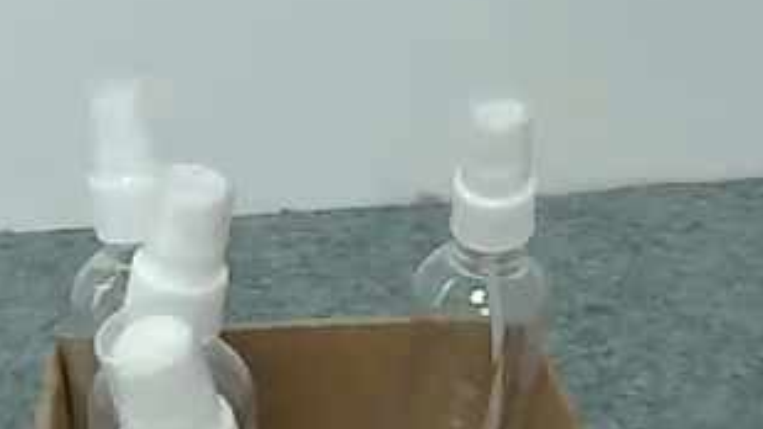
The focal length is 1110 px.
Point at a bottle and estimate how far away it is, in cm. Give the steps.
Location: (482, 297)
Edges: (415, 308), (545, 323)
Apparent size = sqrt((545 - 415)^2 + (323 - 308)^2) = 131 px
Physical size ≈ 4.1 cm
Distance from the camera = focal length * physical size / apparent size = 1110 * 4.1 / 131 = 34.7 cm
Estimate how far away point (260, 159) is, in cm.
51.0
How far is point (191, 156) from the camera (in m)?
0.50
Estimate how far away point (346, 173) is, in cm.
52.8
